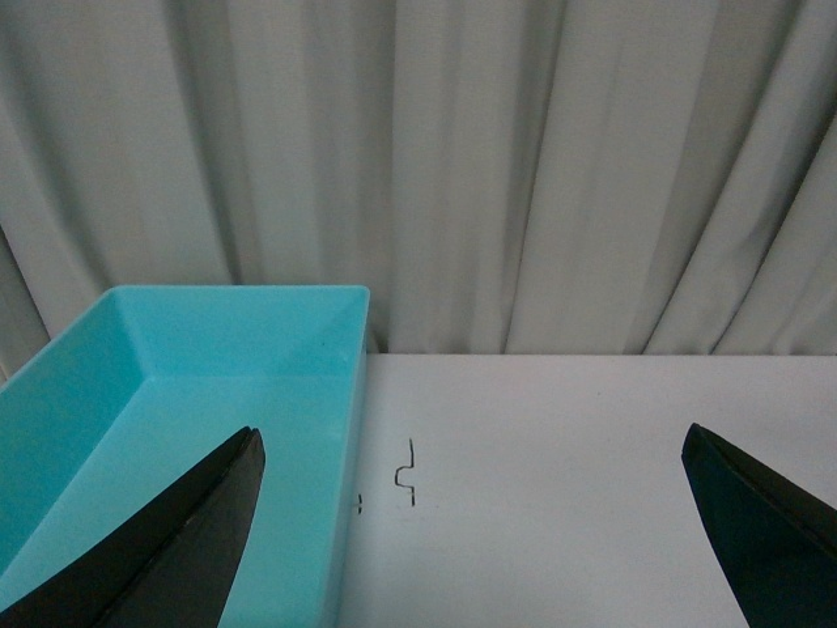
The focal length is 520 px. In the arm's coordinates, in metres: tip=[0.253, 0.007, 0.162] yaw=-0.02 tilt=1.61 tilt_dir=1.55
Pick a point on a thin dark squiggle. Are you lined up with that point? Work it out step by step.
Thin dark squiggle: at (398, 471)
Going straight down, the gripper lands: below the picture
Error right in the picture ≈ -0.019 m
Error up in the picture ≈ 0.240 m
Picture right, in the arm's axes = (cos(yaw), sin(yaw)) = (cos(-0.02), sin(-0.02)) = (1.000, -0.020)
Picture up, in the arm's axes = (-sin(yaw), cos(yaw)) = (0.020, 1.000)
Move = error right · picture right + error up · picture up = -0.019 · (1.000, -0.020) + 0.240 · (0.020, 1.000) = (-0.014, 0.240) m
New position = tip + move = (0.253, 0.007) + (-0.014, 0.240) = (0.239, 0.247) m
Distance to move = √((-0.014)² + 0.240²) = 0.240 m
Lined up (within 0.02 m)? 0.240 ≥ 0.02, so no
